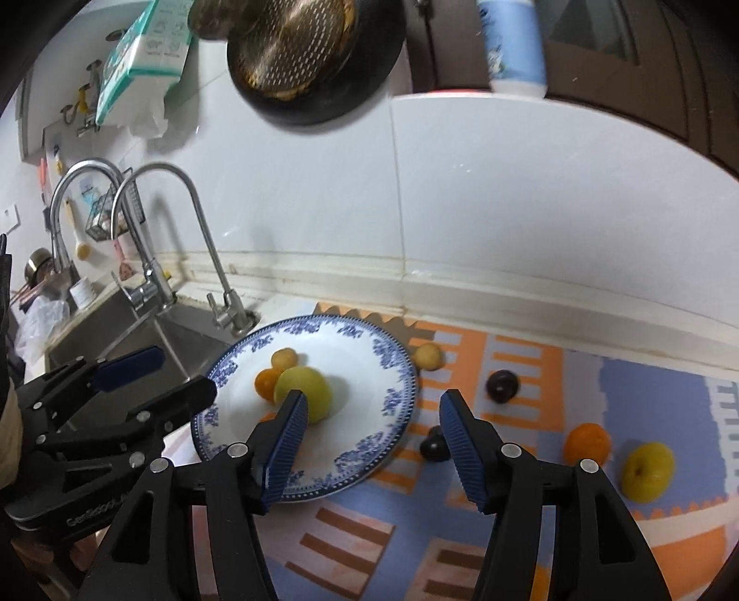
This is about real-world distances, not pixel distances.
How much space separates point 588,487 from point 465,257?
0.880 ft

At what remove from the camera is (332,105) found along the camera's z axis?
0.731 feet

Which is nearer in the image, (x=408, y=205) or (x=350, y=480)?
(x=350, y=480)

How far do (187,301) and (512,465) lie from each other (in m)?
0.579

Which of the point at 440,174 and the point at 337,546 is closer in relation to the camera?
the point at 337,546

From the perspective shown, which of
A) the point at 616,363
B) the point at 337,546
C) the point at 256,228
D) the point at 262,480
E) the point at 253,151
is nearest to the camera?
the point at 262,480

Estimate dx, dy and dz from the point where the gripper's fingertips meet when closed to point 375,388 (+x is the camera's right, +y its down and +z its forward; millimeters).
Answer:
(0, 25, 117)

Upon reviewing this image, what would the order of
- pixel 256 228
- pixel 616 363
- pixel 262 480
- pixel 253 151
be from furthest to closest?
pixel 256 228, pixel 253 151, pixel 616 363, pixel 262 480

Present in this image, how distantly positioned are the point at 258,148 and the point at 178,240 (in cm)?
34.4

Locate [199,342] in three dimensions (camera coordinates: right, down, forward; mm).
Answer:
(-264, 36, 373)

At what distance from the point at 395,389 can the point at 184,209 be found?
0.506 m

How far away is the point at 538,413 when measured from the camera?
204mm

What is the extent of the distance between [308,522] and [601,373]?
0.295m

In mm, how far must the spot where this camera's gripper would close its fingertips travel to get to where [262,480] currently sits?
72

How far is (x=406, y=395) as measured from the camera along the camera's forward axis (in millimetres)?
228

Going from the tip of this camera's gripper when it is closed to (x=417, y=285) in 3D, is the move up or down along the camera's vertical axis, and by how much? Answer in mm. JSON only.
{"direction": "up", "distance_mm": 74}

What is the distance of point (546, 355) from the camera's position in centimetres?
24.9

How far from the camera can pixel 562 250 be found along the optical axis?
0.237 meters

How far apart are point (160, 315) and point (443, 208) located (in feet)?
1.797

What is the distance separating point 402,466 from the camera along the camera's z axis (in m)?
0.189

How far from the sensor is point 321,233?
1.144 ft

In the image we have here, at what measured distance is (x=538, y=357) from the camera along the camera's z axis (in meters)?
0.250

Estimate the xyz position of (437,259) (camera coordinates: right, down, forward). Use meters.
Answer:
(0.071, -0.065, 0.306)

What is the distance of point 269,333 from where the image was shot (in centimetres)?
31.8

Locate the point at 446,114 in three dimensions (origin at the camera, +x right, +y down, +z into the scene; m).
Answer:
(0.067, -0.187, 0.207)

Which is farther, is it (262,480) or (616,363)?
(616,363)

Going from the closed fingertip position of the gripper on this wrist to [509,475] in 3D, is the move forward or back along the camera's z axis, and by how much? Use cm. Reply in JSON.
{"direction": "back", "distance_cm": 6.5}
